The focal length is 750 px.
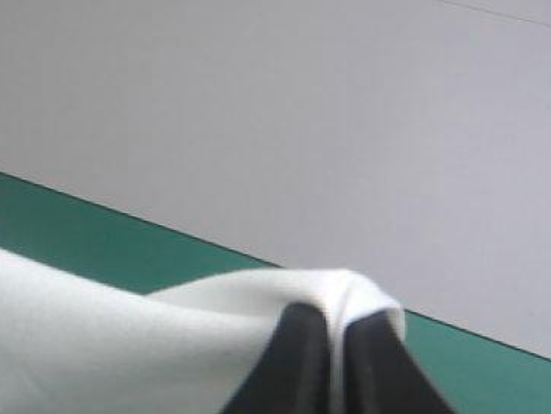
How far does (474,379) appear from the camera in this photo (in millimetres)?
545

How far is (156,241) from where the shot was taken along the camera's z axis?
0.627 meters

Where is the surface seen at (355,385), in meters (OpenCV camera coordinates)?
(0.010, 0.022, 0.094)

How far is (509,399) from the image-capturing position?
1.757ft

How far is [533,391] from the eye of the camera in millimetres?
540

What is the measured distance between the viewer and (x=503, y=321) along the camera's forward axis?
60.7 cm

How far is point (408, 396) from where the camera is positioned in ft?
0.295

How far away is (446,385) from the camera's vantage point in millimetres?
543

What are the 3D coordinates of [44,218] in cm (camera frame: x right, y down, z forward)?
(-19.1, 0.9, 64.3)

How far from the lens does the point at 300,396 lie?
91 millimetres

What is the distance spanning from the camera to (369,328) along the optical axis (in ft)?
0.355
